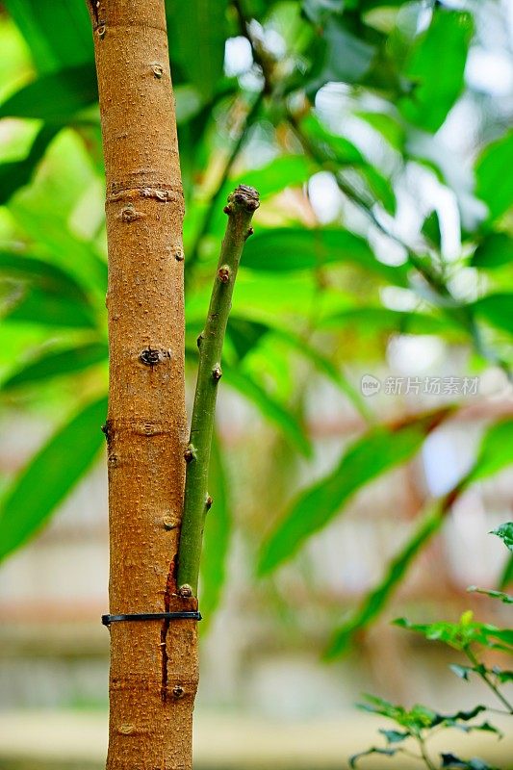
- Measure longest side of the grafted green stem.
A. 30 centimeters
B. 21 centimeters
C. 44 centimeters
D. 14 centimeters
- B
- Compute the real length of the black cable tie.
A. 10 centimeters
B. 5 centimeters
C. 20 centimeters
- B
